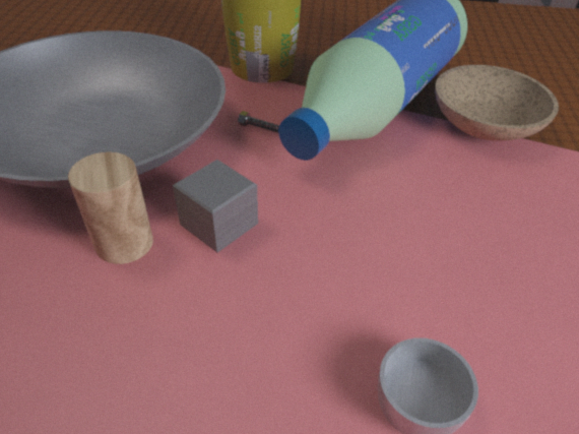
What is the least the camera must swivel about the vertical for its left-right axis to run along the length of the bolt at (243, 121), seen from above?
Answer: 25°.
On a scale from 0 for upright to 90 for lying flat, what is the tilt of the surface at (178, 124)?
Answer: 64°.
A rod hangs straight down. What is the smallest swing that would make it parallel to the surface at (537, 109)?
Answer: 38°.
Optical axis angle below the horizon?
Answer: 44°.
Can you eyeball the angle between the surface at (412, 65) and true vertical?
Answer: 30°.
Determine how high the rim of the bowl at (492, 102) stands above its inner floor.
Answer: 0.021 m.
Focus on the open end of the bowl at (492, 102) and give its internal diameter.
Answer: 0.082 m.
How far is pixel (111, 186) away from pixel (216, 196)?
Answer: 0.054 m.
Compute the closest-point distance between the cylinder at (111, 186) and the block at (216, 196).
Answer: 0.017 m.
